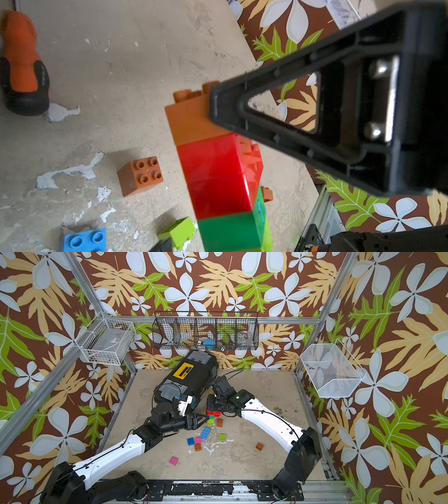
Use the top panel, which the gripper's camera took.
I need to know whether the brick column at pixel (221,183) is less than 2.1 centimetres from the hand's fingertips. Format: JSON
Answer: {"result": false}
